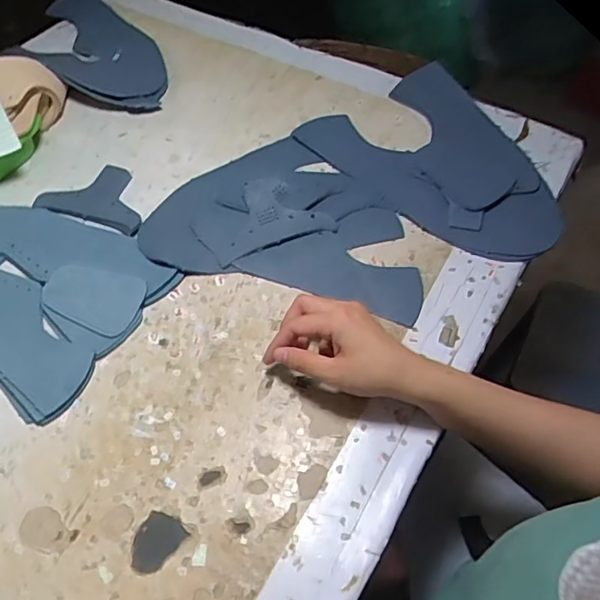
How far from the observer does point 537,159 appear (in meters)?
0.609

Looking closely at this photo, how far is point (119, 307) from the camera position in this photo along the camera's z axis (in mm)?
515

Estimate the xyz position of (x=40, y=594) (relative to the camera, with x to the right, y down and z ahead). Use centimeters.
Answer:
(-18.4, 20.9, 39.2)

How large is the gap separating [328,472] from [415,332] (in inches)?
5.90

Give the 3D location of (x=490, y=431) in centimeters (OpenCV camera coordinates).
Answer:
(15.0, 10.3, 43.4)

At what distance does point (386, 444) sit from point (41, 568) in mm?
273

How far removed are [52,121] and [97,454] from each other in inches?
16.73

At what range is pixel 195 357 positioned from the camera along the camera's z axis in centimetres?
49.5

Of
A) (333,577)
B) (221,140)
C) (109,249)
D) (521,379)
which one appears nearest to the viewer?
(333,577)

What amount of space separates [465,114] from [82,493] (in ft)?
1.795

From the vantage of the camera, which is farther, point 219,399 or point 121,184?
point 121,184

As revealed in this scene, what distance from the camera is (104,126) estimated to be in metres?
0.670

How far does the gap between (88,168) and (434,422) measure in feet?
1.513

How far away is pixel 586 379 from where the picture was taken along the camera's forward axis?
0.818 m

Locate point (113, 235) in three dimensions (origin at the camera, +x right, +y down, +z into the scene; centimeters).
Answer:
(-19.0, -6.6, 56.4)

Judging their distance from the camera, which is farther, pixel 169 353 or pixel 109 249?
pixel 109 249

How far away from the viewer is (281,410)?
0.465 meters

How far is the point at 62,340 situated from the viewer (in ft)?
1.628

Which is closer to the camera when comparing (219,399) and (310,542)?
(310,542)

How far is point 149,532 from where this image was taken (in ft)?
1.355

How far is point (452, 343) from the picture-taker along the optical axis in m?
0.496

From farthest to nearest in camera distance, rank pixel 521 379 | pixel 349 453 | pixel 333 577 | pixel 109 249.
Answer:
pixel 521 379, pixel 109 249, pixel 349 453, pixel 333 577

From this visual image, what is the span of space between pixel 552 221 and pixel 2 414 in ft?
1.789
